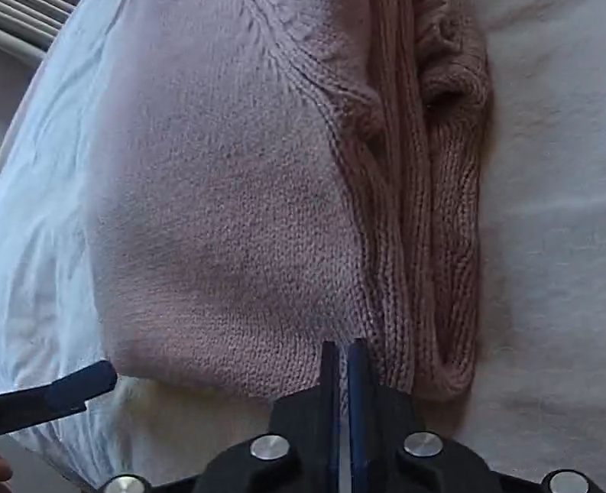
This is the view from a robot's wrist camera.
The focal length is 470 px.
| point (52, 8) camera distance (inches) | 46 |
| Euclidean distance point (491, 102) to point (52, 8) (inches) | 59 |
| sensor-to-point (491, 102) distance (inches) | 6 |
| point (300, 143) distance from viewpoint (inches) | 5 |
